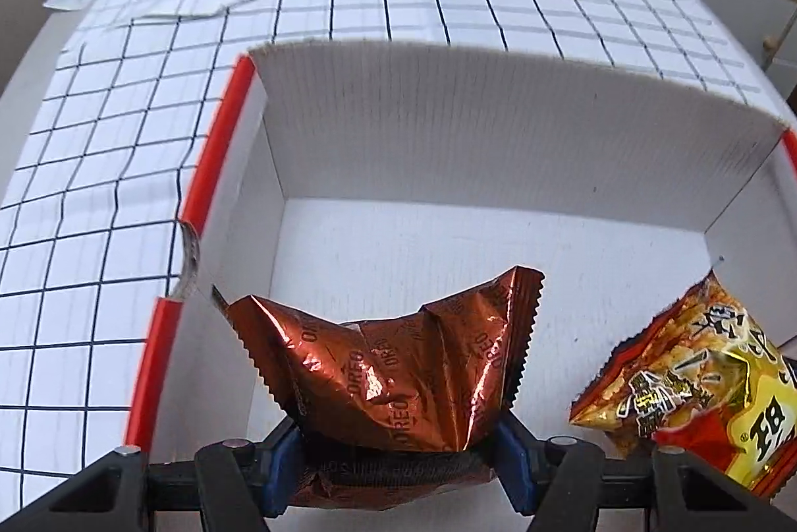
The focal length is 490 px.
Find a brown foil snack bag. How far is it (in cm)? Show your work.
Location: (424, 380)
Edge pixels: (266, 383), (525, 355)
Size in the image = sqrt((525 - 266)^2 + (383 - 355)^2) = 261 px
True size: about 7.0 cm
Depth = focal length * true size / size in the image = 490 * 7.0 / 261 = 13.1 cm
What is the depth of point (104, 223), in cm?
27.8
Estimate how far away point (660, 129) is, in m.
0.217
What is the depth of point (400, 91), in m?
0.213
